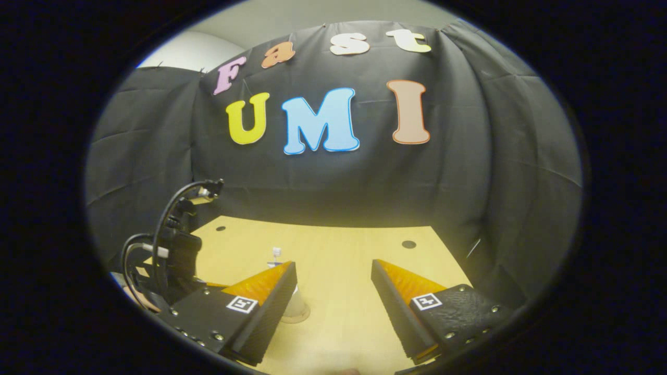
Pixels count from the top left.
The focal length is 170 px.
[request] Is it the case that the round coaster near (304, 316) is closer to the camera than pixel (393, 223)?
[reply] Yes
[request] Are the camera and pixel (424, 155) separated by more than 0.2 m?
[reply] Yes
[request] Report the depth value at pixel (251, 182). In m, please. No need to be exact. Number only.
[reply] 0.84
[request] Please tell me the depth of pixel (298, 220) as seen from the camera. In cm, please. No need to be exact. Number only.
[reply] 82
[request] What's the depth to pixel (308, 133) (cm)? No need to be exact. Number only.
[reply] 69
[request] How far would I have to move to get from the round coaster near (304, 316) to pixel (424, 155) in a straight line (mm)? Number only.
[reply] 693
